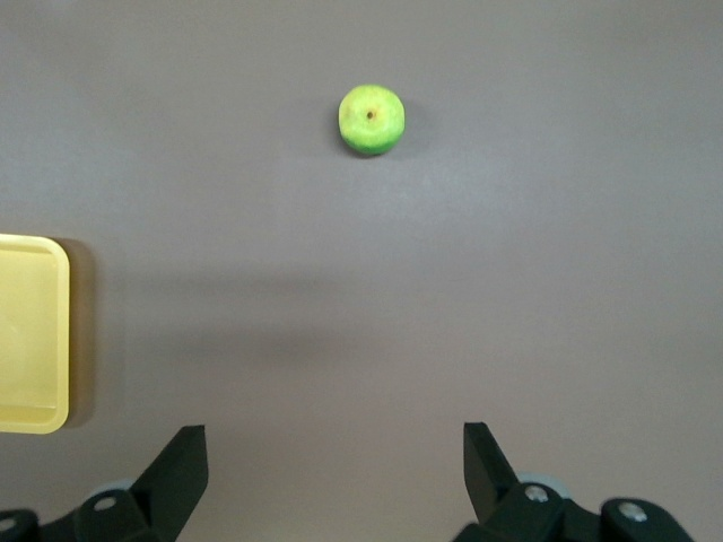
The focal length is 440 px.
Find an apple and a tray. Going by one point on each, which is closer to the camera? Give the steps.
Apple: pixel (373, 117), depth ≈ 50.6 cm
Tray: pixel (58, 339), depth ≈ 56.1 cm
Comparison: 50.6 < 56.1
Closer to the camera: apple
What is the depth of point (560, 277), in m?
0.593
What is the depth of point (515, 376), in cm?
60.7
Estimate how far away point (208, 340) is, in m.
0.597
